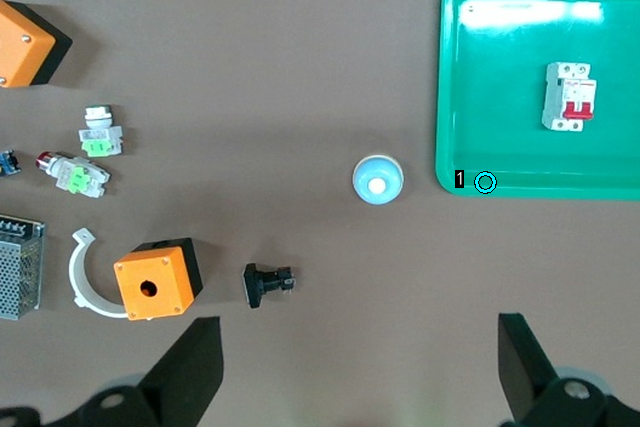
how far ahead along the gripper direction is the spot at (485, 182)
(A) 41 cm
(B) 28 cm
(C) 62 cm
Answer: A
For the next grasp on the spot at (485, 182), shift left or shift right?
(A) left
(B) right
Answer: B
